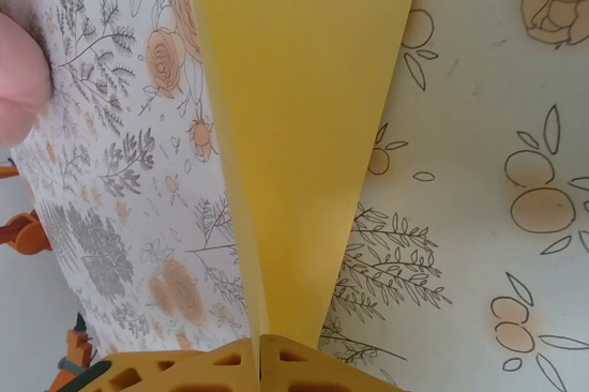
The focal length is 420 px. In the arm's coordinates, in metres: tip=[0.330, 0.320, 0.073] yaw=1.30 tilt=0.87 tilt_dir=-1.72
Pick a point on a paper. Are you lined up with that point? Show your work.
Paper: pixel (299, 109)
Where the gripper would land if it went straight down: (409, 252)
Error right in the picture ≈ -0.041 m
Error up in the picture ≈ 0.035 m
Picture right, in the arm's axes = (cos(yaw), sin(yaw)) = (cos(1.30), sin(1.30)) = (0.267, 0.964)
Picture up, in the arm's axes = (-sin(yaw), cos(yaw)) = (-0.964, 0.267)
Move = error right × picture right + error up × picture up = -0.041 × (0.267, 0.964) + 0.035 × (-0.964, 0.267) = (-0.045, -0.030) m
New position = tip + move = (0.330, 0.320) + (-0.045, -0.030) = (0.285, 0.290) m
Length of the move = √((-0.045)² + (-0.030)²) = 0.054 m
Lined up (within 0.02 m)? 0.054 ≥ 0.02, so no
